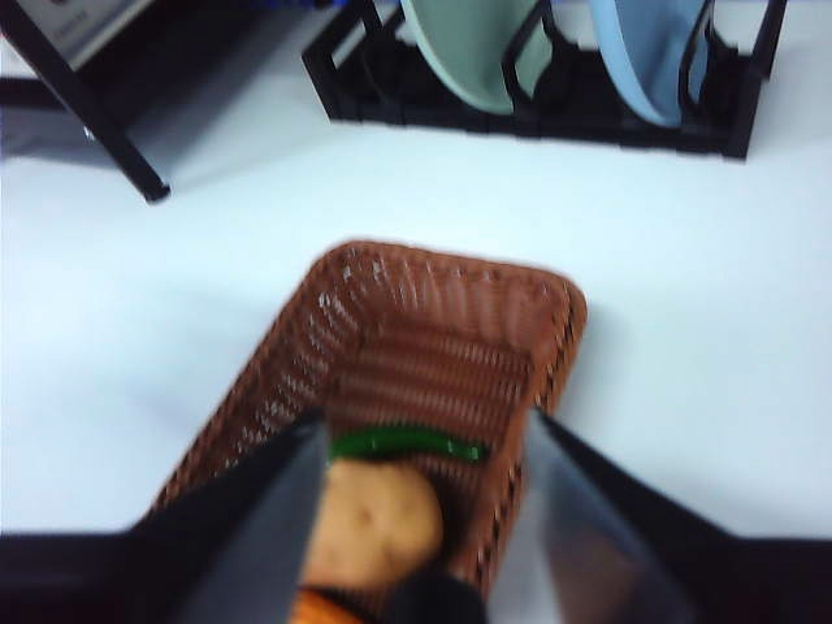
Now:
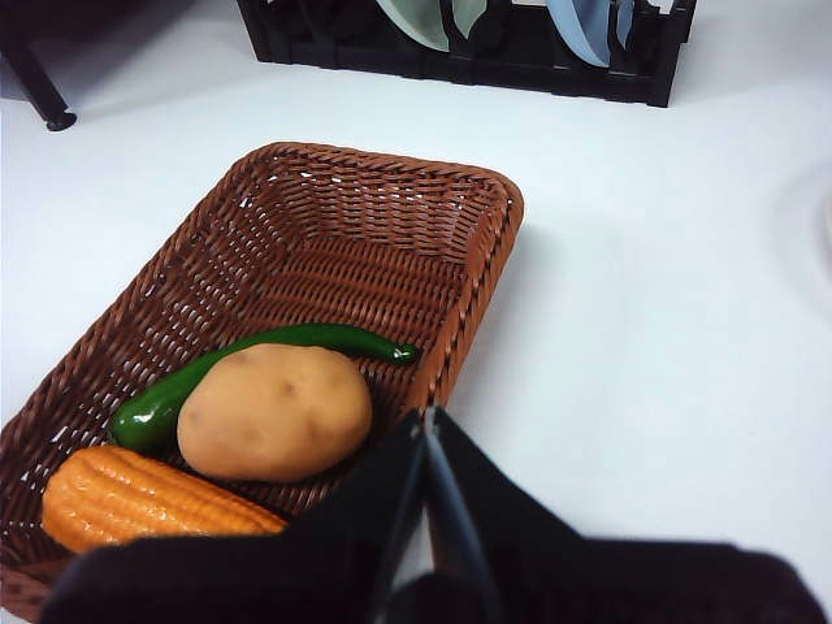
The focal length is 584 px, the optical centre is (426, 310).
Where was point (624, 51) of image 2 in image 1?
[697, 105]
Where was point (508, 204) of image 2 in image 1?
[570, 311]
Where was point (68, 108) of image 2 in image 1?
[161, 181]
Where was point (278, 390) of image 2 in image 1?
[357, 516]
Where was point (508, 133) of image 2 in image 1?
[575, 195]
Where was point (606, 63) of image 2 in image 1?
[676, 123]
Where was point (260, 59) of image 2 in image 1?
[332, 119]
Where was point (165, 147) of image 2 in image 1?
[251, 220]
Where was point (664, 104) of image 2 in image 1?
[743, 155]
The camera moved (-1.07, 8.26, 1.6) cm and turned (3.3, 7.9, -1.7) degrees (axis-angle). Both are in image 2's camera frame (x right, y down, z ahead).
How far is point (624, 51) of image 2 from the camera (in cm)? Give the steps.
Match in image 1: (697, 105)
Lens distortion: small
Without the rotation = (697, 105) rotated by (-3.3, -7.9, 1.7) degrees = (606, 158)
Parallax in y = 158 - 51 = 107 px
Pixels from centre = 158 - 310 = -152 px
Depth = (focal length * move down - pixels from centre * move ahead) / parallax = (584 * 8.26 - (-152) * 1.6) / 107 = (4823.84 - (-243.2)) / 107 = 5067.04 / 107 = 47.4 cm
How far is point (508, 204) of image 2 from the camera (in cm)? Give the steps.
Match in image 1: (570, 311)
Lens distortion: small
Without the rotation = (570, 311) rotated by (-3.3, -7.9, 1.7) degrees = (486, 347)
Parallax in y = 347 - 204 = 143 px
Pixels from centre = 347 - 310 = 37 px
Depth = (focal length * move down - pixels from centre * move ahead) / parallax = (584 * 8.26 - 37 * 1.6) / 143 = (4823.84 - 59.2) / 143 = 4764.64 / 143 = 33.3 cm
